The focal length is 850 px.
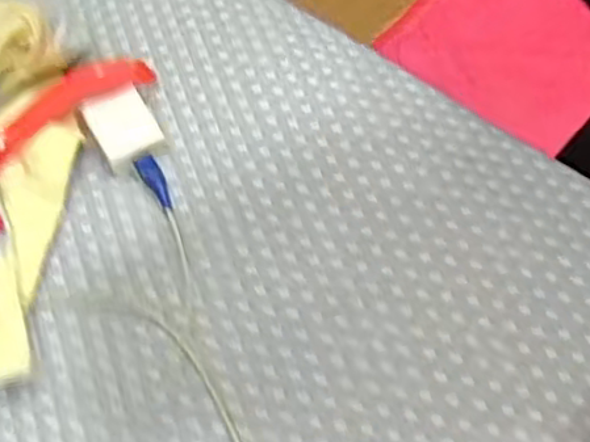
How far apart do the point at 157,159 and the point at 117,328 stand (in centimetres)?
13.3

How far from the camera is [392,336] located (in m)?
0.56

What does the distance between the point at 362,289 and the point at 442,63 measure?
0.78 m

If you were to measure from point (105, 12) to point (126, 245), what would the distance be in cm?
22.4

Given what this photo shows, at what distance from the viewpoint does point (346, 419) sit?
53.3 centimetres

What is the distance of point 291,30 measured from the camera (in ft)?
2.29

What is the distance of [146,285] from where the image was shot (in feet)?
1.94

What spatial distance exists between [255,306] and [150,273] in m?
0.08

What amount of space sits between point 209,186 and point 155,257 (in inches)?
2.62

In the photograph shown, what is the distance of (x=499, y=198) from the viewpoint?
610 mm

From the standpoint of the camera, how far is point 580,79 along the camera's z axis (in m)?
1.24

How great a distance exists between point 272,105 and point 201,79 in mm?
65

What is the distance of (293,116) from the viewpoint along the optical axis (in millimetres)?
650

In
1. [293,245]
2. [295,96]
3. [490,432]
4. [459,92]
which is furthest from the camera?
[459,92]

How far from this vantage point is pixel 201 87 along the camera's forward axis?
67.2 centimetres

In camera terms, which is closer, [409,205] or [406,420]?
[406,420]

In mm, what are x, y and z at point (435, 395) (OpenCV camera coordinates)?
(88, 110, 536)

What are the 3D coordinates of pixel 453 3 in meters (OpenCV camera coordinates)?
(0.250, -0.343, 1.332)

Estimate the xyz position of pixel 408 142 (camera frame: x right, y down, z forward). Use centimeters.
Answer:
(8.5, -5.9, 63.7)

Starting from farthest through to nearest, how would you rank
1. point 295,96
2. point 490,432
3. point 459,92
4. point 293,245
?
point 459,92 > point 295,96 > point 293,245 > point 490,432

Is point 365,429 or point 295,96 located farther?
point 295,96

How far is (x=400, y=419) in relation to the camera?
0.53m

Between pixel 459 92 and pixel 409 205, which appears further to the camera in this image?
pixel 459 92
